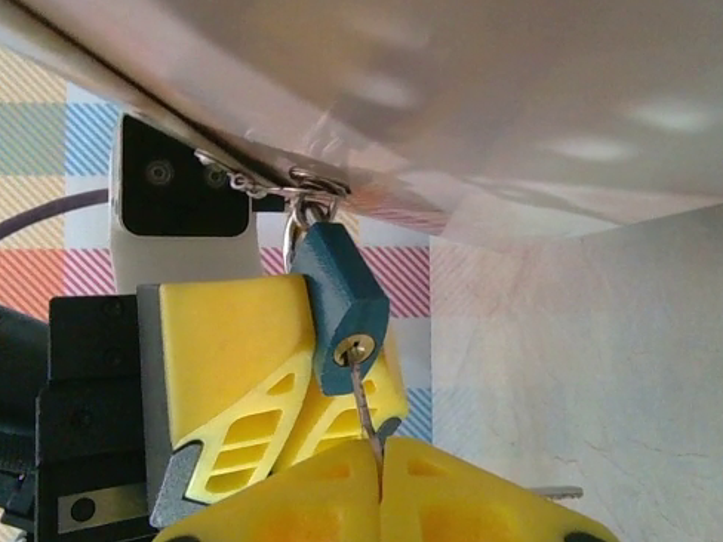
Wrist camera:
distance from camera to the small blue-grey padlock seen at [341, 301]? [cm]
The camera is 10.3 centimeters from the small blue-grey padlock seen at [341, 301].
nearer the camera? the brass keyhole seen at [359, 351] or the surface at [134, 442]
Should be the brass keyhole seen at [359, 351].
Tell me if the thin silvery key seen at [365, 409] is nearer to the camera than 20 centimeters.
Yep.
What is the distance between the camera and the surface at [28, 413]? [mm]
Around 214 millimeters.
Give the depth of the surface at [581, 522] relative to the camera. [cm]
I'd say 6.6 centimeters.
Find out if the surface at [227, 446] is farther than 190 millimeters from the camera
Nope.
